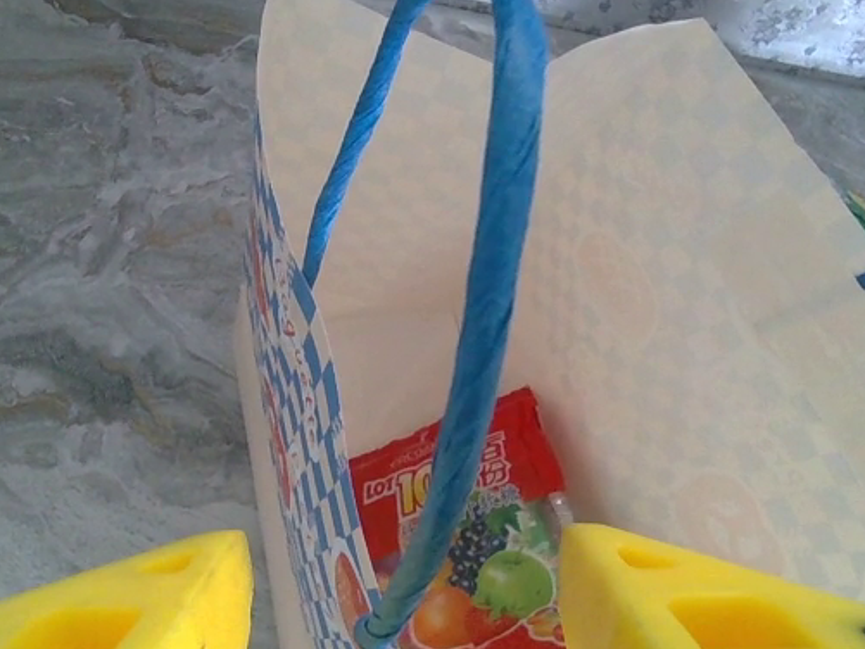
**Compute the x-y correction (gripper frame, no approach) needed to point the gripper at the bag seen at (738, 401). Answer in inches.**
It's 5.4 inches right and 3.2 inches down in the gripper's frame.

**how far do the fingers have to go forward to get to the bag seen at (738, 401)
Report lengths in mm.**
Approx. 163 millimetres.

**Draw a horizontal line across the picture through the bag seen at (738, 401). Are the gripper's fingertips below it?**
Yes.

